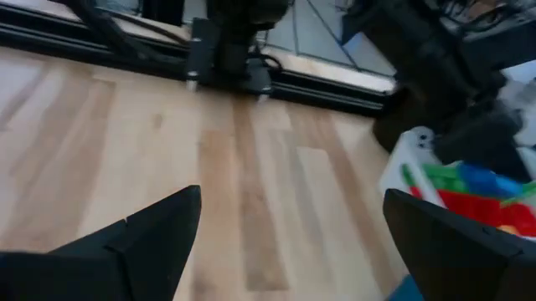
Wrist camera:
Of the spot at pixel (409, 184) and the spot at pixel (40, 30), the spot at pixel (409, 184) is higher.
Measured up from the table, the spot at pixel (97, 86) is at 0 mm.
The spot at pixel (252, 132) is 0 mm above the table.
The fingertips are 148 mm off the table.
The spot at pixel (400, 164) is 60 mm above the table.
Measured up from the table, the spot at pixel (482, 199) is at 71 mm.
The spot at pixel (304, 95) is 16 mm above the table.
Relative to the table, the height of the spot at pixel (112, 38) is 40 mm.
